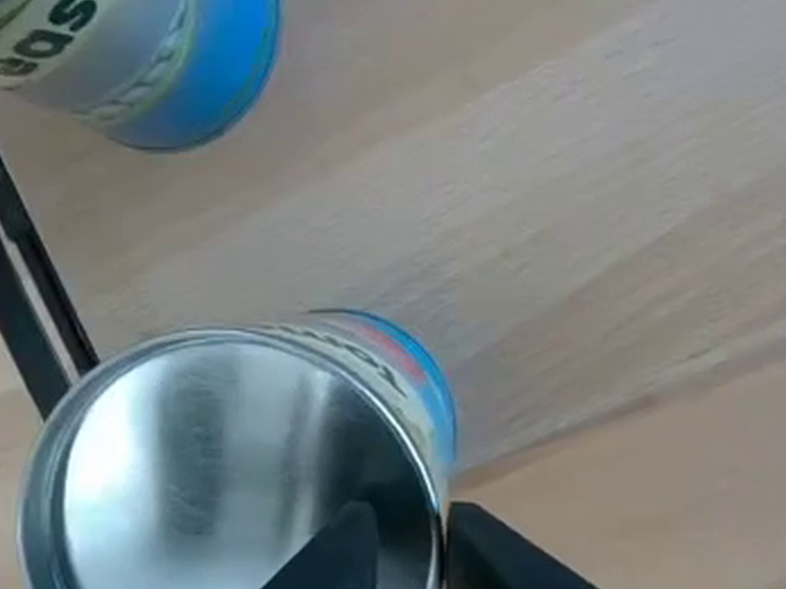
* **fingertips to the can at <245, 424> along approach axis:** 1.2 centimeters
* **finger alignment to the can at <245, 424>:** left by 2.5 centimeters, then up by 1.3 centimeters
